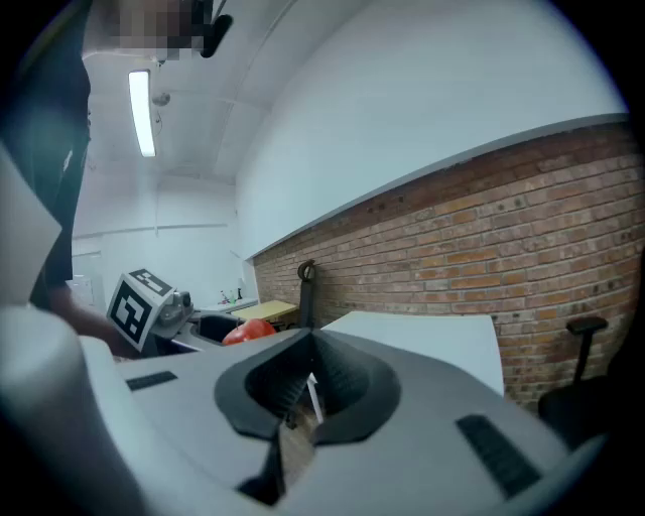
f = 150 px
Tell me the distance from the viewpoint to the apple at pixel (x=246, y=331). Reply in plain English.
Looking through the camera, the apple at pixel (x=246, y=331) is about 16.9cm away.
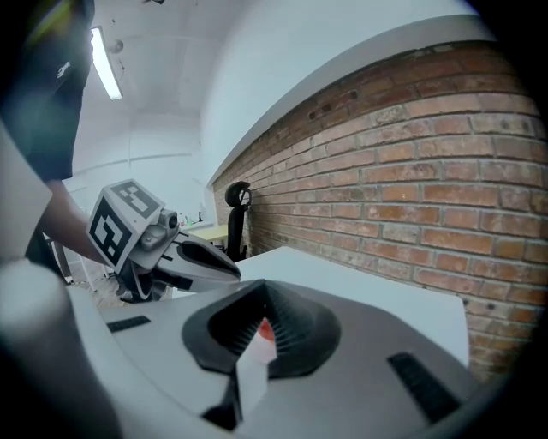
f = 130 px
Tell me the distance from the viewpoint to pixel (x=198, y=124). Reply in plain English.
Looking through the camera, pixel (x=198, y=124) is about 193.6cm away.
